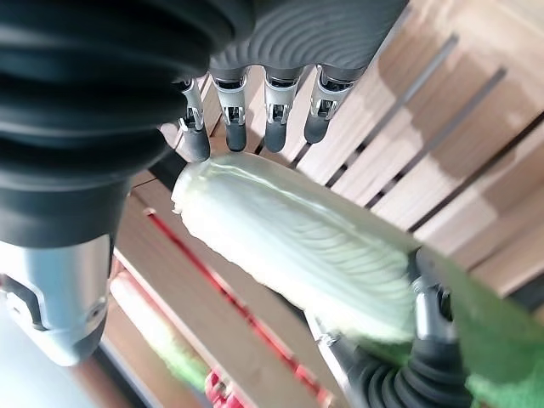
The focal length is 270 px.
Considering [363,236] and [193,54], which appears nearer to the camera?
[193,54]

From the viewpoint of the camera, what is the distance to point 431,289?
168 millimetres

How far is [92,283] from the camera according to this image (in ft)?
0.257

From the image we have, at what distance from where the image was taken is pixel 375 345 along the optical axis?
194 mm

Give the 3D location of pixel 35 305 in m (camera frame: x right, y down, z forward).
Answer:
(-0.057, 0.023, 0.070)

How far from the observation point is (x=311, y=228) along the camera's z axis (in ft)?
0.579

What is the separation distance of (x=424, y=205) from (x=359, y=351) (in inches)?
15.69

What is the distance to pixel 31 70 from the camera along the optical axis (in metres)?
0.044

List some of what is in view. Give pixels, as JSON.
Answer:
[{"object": "cabbage", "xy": [298, 247]}]

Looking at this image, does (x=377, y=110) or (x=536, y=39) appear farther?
(x=377, y=110)

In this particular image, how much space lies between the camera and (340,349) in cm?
21.2

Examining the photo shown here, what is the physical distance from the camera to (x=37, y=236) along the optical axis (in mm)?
62

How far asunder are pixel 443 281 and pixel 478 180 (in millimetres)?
390

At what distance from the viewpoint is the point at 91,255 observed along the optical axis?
0.241ft

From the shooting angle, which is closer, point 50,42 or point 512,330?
point 50,42

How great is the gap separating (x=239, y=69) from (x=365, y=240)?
12.6cm

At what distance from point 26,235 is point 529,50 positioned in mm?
499

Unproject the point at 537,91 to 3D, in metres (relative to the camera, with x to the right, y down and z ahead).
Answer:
(0.384, -0.172, 0.366)
